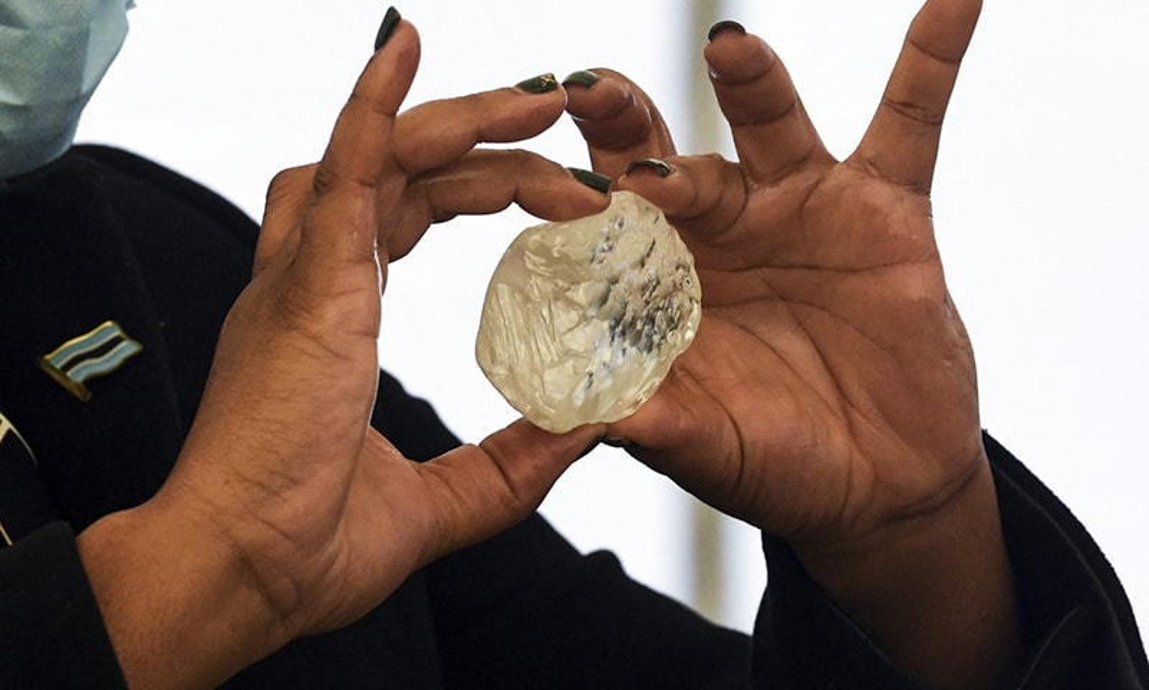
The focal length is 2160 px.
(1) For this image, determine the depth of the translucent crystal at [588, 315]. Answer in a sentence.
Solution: I'd say 61.4 cm.
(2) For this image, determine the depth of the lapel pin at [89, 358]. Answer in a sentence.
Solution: I'd say 66.9 cm.
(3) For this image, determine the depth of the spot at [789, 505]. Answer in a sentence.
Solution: I'd say 63.1 cm.
